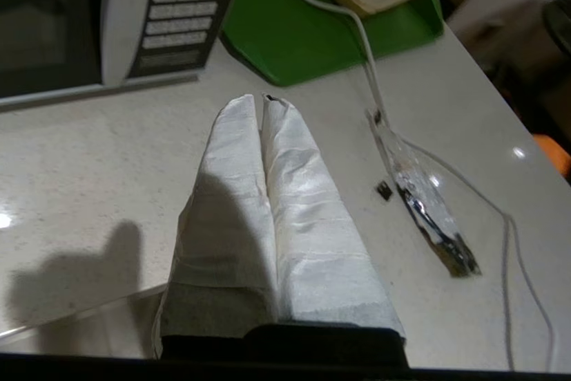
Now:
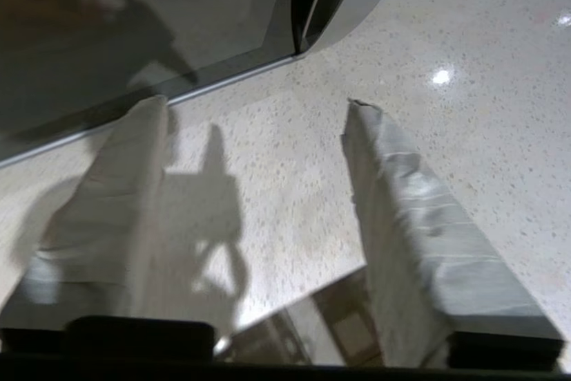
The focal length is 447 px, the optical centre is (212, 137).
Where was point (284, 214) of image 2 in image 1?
[73, 236]
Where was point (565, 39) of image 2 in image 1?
[342, 139]
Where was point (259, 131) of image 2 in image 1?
[71, 164]
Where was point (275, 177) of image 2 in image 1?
[74, 204]
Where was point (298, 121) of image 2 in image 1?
[109, 162]
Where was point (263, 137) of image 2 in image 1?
[73, 169]
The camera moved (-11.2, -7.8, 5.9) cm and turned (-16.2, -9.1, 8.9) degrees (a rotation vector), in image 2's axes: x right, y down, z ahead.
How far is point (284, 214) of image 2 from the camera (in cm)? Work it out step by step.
Match in image 1: (73, 236)
Lens distortion: small
Corrected for the turn = (73, 236) rotated by (16.2, 9.1, -8.9) degrees = (157, 121)
Shift in x = 157 - 284 = -127 px
Pixels from centre = 157 - 212 = -55 px
Depth = (focal length * move right - pixels from centre * move ahead) / shift = (447 * (-11.2) - (-55) * 5.9) / (-127) = (-5006.4 - (-324.5)) / (-127) = -4681.9 / (-127) = 36.9 cm
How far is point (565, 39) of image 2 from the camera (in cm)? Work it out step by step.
Match in image 1: (342, 139)
Lens distortion: too large to triangulate
Depth ~ 41.0 cm
